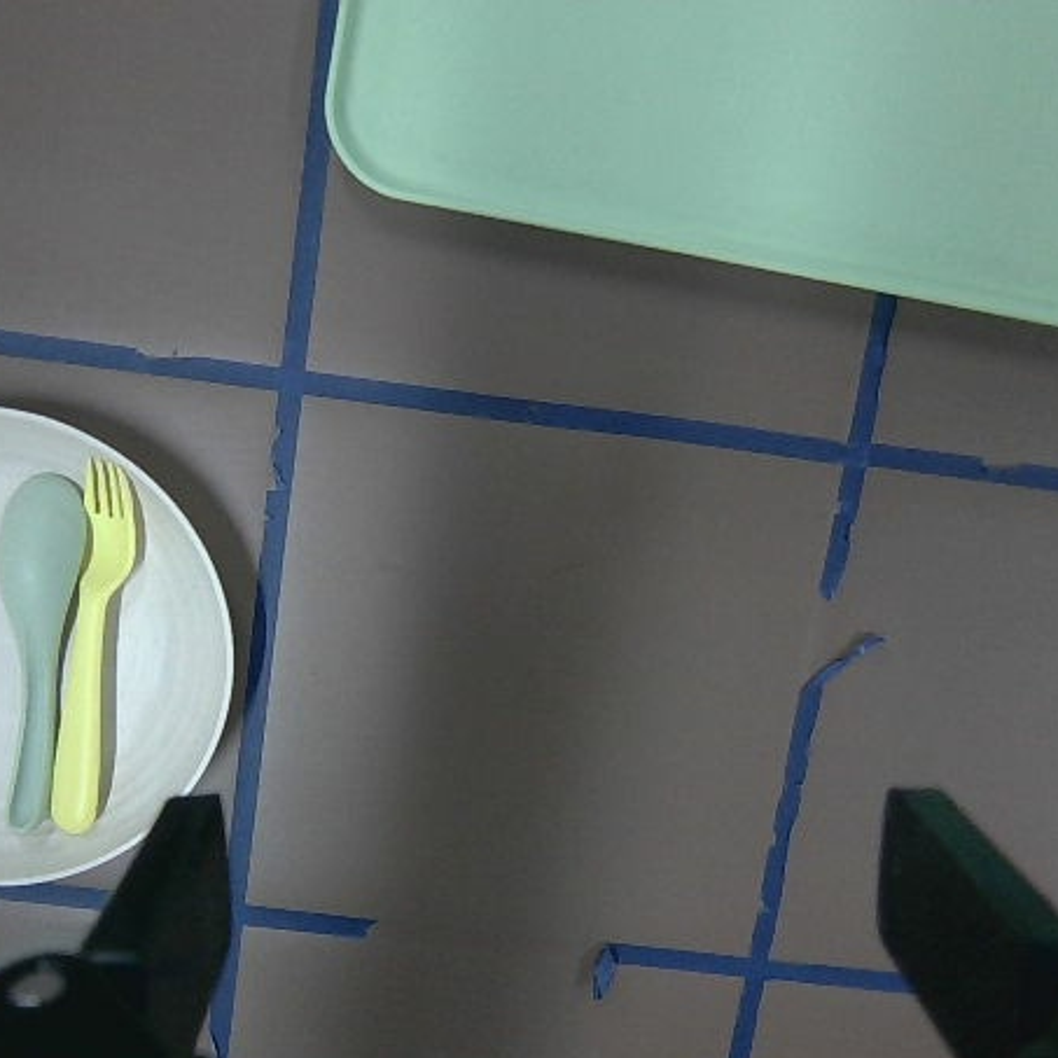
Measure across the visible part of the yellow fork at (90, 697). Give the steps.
Real size ≈ 15.6 cm
Edge pixels: (75, 833), (116, 466)
Size in the image = √((116 − 75)² + (833 − 466)²) = 369 px
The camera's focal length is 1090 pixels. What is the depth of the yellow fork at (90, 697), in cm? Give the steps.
Depth = focal length × real size ÷ size in the image = 1090 × 15.6 ÷ 369 = 46.1 cm
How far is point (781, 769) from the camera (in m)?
0.481
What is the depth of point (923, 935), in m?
0.131
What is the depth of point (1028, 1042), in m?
0.103
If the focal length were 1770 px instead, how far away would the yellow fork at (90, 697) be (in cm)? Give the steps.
Depth = focal length × real size ÷ size in the image = 1770 × 15.6 ÷ 369 = 74.8 cm
